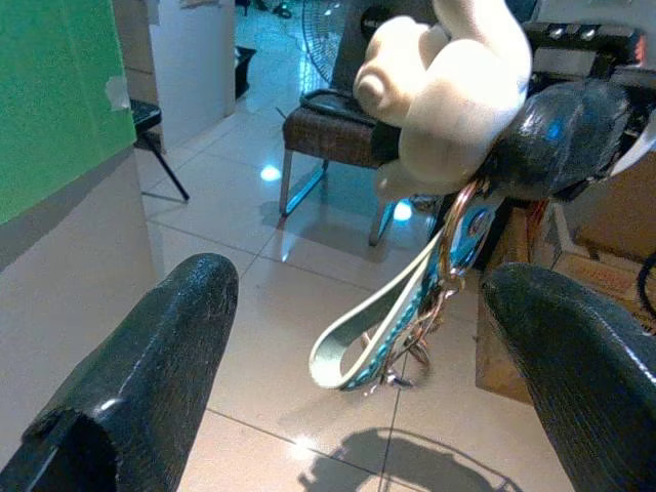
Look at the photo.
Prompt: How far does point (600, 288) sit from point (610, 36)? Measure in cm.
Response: 80.7cm

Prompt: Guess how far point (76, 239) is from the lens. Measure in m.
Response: 0.571m

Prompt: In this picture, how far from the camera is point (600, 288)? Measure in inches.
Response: 31.4in

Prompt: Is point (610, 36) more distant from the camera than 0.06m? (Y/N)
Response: Y

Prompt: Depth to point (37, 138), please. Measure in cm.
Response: 45.9cm

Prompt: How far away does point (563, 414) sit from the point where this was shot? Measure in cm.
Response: 7.4cm

